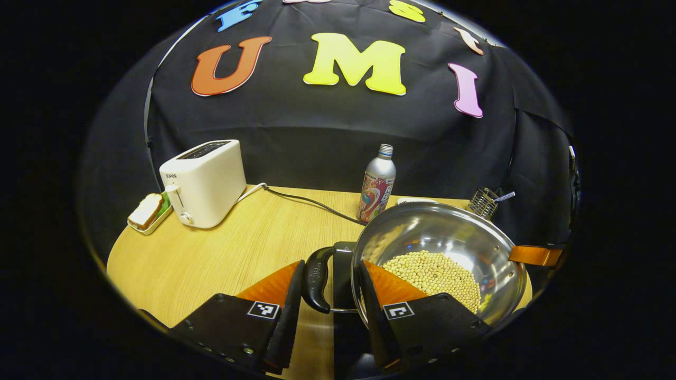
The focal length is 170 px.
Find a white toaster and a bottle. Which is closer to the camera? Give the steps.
White toaster: pixel (203, 173), depth ≈ 22.4 cm
Bottle: pixel (381, 172), depth ≈ 28.4 cm
Depths: 22.4 < 28.4
Answer: white toaster
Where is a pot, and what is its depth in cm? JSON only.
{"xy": [435, 227], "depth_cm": 21.9}
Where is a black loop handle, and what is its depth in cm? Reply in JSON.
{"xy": [315, 271], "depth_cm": 12.7}
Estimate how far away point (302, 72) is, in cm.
38.0
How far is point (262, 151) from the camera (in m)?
0.50
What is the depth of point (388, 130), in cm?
49.6
